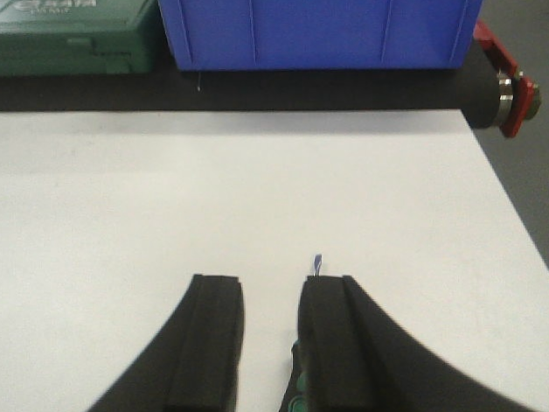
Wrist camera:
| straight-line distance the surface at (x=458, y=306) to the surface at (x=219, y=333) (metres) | 0.368 |
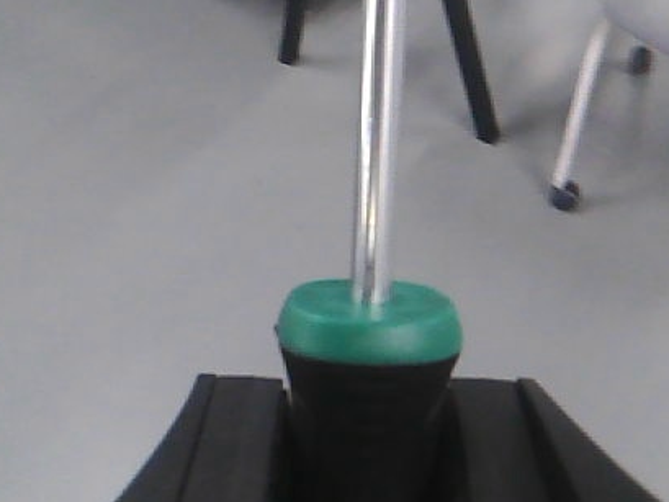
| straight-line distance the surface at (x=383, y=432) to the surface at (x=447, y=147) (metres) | 1.667 |
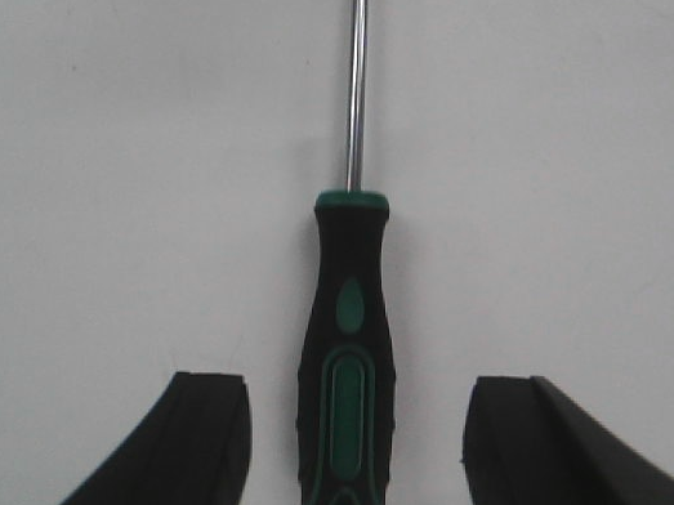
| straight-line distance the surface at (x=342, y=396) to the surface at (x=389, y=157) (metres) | 0.086 |
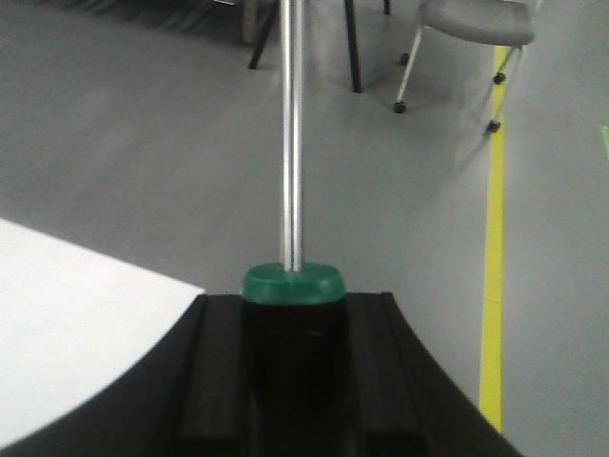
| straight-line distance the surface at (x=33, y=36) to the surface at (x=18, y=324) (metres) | 2.394 |
